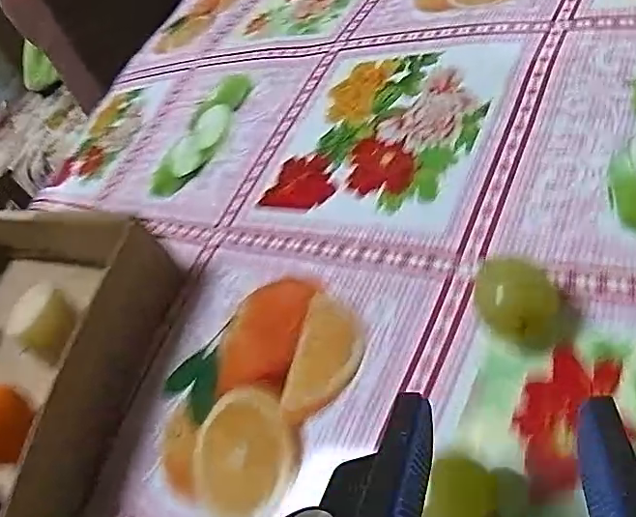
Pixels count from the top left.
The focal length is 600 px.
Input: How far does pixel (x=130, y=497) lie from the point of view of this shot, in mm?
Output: I'd estimate 201 millimetres.
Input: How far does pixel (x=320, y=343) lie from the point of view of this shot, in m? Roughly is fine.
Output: About 0.19 metres from the camera.
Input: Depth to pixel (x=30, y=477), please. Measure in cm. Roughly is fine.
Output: Its depth is about 19 centimetres.
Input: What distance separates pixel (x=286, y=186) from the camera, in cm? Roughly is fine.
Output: 25 centimetres from the camera.
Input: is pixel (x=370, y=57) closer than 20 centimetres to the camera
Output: Nope
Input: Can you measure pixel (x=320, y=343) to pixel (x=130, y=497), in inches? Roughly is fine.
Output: roughly 4 inches
